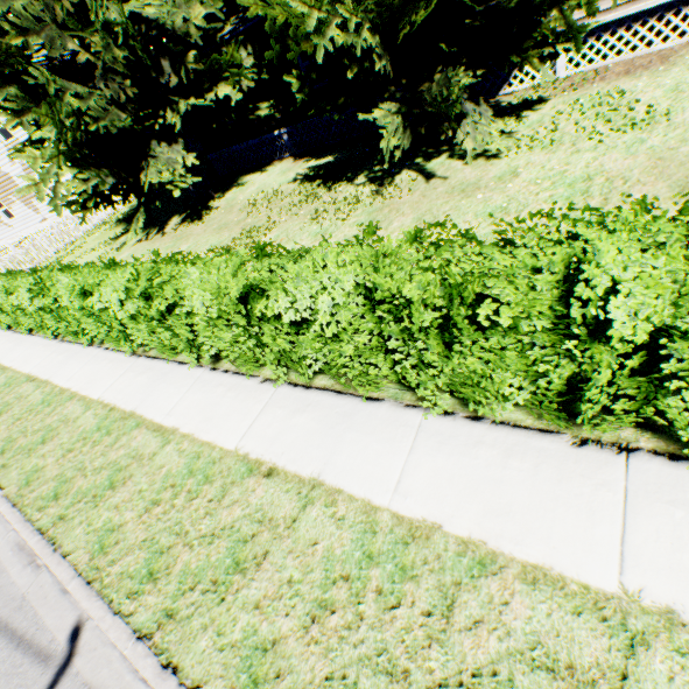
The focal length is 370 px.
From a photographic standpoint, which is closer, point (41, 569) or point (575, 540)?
point (575, 540)

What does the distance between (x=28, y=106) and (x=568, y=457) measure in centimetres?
1715

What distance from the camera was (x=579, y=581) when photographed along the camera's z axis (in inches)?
106

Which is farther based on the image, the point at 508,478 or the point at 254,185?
the point at 254,185

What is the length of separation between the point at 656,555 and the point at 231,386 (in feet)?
16.8

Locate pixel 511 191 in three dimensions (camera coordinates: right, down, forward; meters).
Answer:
(3.14, -2.89, 7.11)

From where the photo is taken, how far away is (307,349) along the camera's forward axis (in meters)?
4.73

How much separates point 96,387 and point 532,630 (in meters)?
7.98

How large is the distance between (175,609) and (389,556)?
2.18 meters

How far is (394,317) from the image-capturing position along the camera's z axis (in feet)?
11.7

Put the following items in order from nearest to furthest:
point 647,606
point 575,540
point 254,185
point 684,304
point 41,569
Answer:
point 684,304 < point 647,606 < point 575,540 < point 41,569 < point 254,185

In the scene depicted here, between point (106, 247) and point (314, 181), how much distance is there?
11.0 meters

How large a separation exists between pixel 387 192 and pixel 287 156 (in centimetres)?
911

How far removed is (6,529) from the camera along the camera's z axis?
5.48 metres

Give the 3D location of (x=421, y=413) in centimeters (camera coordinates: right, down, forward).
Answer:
(85, 77, 418)

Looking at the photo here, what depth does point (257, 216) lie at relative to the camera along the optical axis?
1184cm

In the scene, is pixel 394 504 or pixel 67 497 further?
pixel 67 497

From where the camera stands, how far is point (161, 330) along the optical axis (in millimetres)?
6203

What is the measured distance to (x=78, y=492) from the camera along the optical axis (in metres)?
5.31

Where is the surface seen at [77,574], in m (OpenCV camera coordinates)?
(-3.12, 2.68, 4.29)

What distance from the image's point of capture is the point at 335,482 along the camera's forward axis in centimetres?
396

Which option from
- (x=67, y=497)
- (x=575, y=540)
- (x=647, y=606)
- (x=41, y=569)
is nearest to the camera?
(x=647, y=606)

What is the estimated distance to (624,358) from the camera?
12.2 ft
